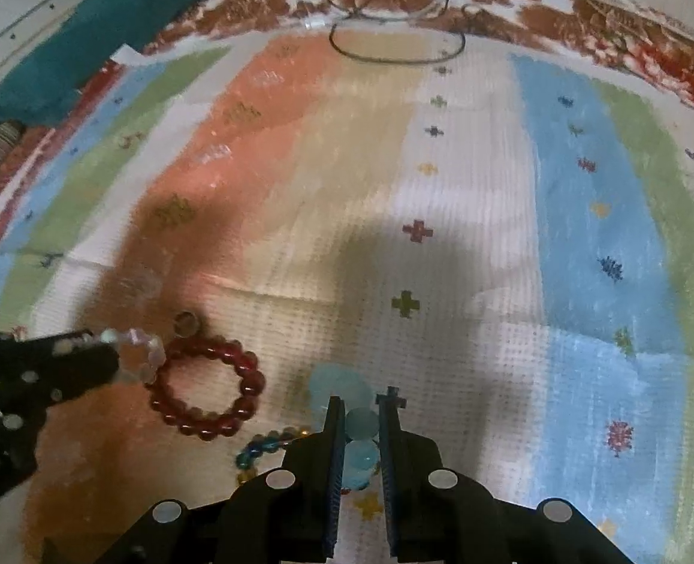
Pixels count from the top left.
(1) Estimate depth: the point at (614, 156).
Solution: Around 27.0 cm.
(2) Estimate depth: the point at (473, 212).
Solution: Around 24.1 cm.
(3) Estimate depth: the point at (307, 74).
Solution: Around 36.1 cm.
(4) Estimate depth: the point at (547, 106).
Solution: Around 31.1 cm.
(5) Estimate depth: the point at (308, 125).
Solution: Around 30.9 cm.
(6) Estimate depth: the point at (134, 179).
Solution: Around 30.4 cm.
